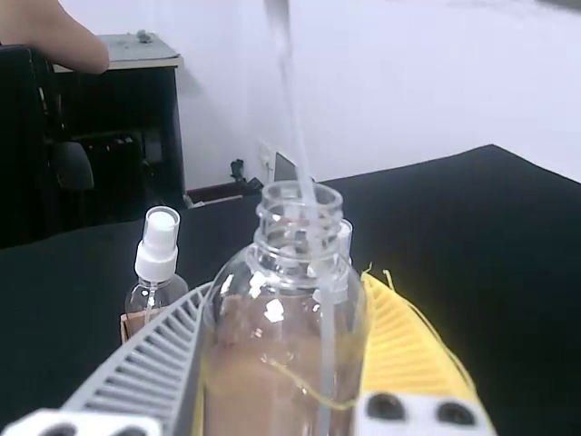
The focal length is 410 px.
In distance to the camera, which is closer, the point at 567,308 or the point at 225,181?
the point at 567,308

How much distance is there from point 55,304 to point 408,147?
0.834 meters

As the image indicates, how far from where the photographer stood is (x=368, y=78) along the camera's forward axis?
1.077 m

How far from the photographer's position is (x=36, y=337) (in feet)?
1.126

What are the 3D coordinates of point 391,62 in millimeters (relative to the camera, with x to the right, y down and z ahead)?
(268, -357, 988)

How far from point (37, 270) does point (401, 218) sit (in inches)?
16.90

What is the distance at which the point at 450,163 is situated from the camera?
71.1 centimetres

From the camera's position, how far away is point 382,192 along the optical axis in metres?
0.611

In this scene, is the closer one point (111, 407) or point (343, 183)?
point (111, 407)

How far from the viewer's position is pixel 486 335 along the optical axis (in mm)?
373

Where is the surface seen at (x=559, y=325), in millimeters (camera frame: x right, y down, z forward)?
(263, 106, 388)

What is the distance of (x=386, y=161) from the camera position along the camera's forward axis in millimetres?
1075

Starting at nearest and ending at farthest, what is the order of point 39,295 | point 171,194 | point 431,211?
1. point 39,295
2. point 431,211
3. point 171,194

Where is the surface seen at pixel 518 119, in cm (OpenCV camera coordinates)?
(42.4, -16.4, 73.4)

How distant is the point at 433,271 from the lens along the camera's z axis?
45.1cm

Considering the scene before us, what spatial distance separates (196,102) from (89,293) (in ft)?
5.443

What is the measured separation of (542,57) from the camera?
67.7cm

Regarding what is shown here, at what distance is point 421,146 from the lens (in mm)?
953

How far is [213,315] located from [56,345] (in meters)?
0.296

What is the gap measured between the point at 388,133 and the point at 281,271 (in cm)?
101.1

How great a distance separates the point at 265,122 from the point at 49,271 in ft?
4.529

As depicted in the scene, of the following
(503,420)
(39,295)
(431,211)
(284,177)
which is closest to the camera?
(503,420)
